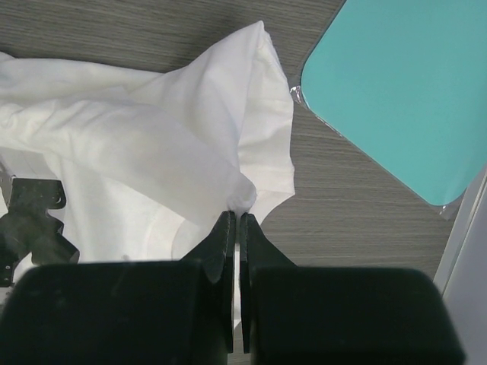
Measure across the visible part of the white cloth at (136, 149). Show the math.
Real size ≈ 20.1 cm
Edges: (46, 161), (290, 131)
Size in pixels = √((290 - 46)² + (161 - 131)²) = 246 px
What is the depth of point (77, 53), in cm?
22.0
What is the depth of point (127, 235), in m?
0.267
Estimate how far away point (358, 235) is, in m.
0.335
